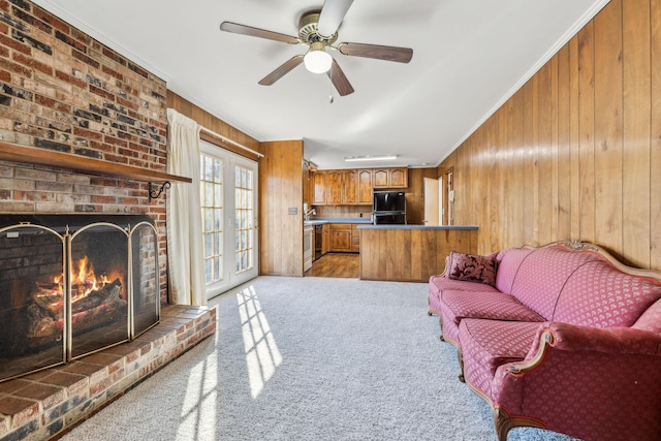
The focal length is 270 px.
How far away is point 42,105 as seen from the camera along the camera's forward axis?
5.62ft

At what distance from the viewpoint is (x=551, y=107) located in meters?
2.18

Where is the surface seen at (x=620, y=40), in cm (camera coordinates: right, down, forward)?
(163, -101, 154)

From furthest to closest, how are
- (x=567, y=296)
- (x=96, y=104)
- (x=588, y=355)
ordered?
(x=96, y=104), (x=567, y=296), (x=588, y=355)

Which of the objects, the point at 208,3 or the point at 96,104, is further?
the point at 96,104

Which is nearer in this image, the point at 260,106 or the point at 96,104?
the point at 96,104

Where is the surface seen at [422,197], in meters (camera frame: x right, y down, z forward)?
(2.54, -0.62, 7.54)

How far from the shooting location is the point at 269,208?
4.83 m

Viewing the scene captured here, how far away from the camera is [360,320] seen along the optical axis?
111 inches

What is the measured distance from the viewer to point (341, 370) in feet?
6.28

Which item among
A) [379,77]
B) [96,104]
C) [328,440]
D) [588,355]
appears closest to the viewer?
[588,355]

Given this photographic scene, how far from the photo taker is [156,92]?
8.38 feet

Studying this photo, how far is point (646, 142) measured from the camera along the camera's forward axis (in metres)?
1.40

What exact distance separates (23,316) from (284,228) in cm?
345

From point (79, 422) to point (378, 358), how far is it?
1.78 meters

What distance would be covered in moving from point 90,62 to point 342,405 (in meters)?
2.87

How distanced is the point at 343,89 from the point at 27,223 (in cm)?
221

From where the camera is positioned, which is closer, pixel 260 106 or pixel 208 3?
pixel 208 3

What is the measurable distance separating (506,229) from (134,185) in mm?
3717

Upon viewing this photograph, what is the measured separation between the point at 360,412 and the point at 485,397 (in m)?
0.65

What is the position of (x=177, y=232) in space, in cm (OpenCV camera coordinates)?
(-151, 12, 270)

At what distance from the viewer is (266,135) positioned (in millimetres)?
4527

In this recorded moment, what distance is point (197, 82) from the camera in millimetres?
2703
